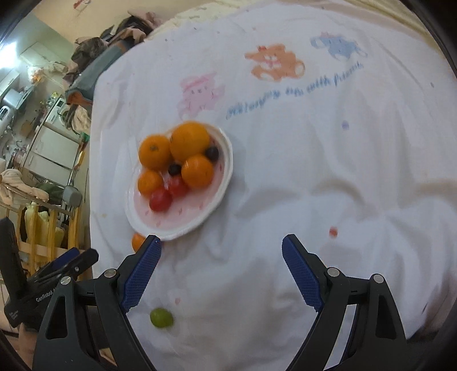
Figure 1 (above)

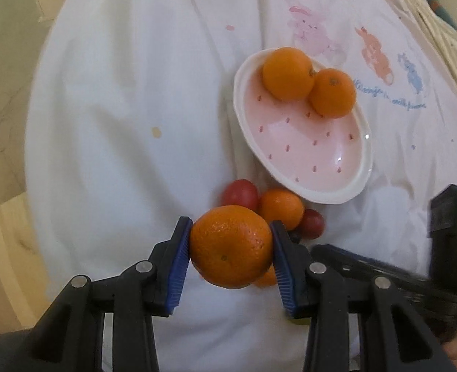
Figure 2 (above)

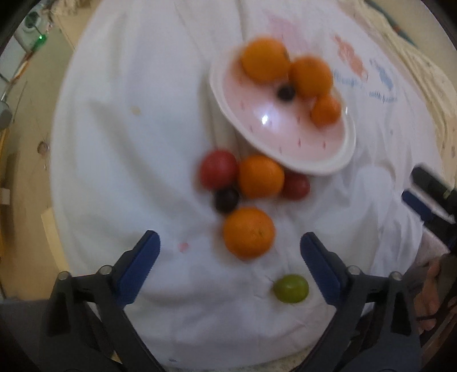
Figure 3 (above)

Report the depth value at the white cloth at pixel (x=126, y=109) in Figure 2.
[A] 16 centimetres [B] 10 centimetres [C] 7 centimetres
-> [A] 16 centimetres
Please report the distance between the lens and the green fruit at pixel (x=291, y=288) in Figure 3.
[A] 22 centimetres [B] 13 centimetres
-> [B] 13 centimetres
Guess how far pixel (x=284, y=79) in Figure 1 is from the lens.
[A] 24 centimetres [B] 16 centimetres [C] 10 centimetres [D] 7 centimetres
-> [A] 24 centimetres
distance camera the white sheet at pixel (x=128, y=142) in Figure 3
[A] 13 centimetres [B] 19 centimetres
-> [A] 13 centimetres
